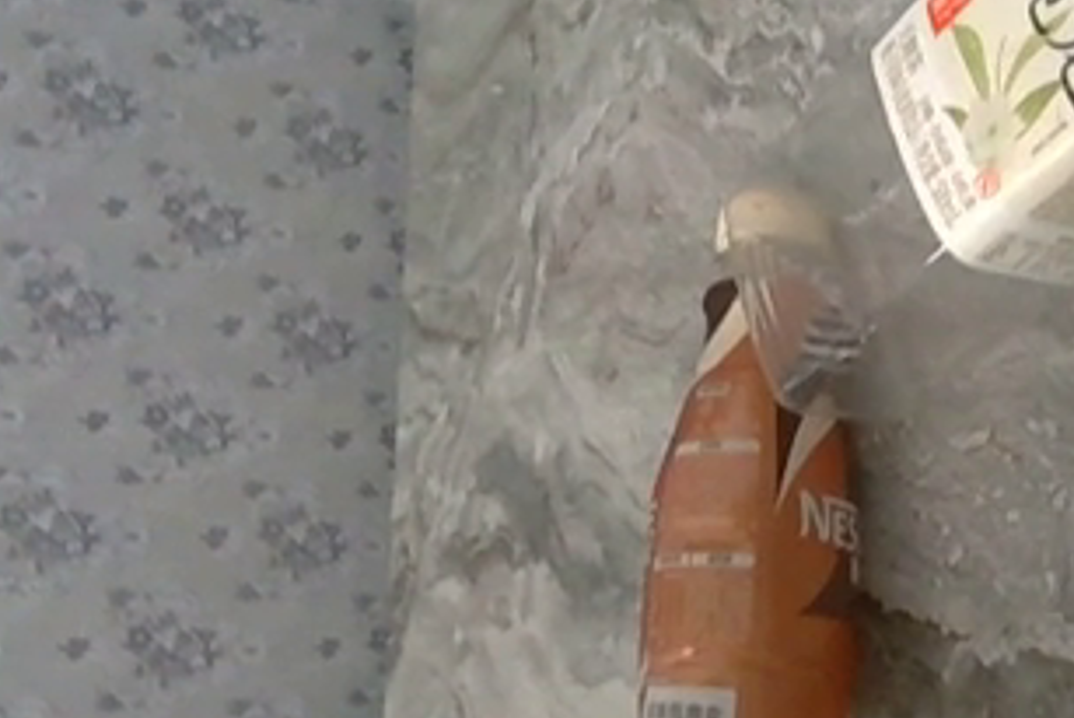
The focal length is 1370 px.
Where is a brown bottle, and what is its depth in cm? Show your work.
Location: (753, 541)
Edge pixels: (657, 527), (860, 536)
Size in pixels = √((860 - 657)² + (536 - 527)²) = 203 px
Real size ≈ 5.4 cm
Depth = focal length × real size / size in pixels = 1370 × 5.4 / 203 = 36.4 cm
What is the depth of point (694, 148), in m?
0.483
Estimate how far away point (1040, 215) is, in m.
0.277
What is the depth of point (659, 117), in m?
0.506
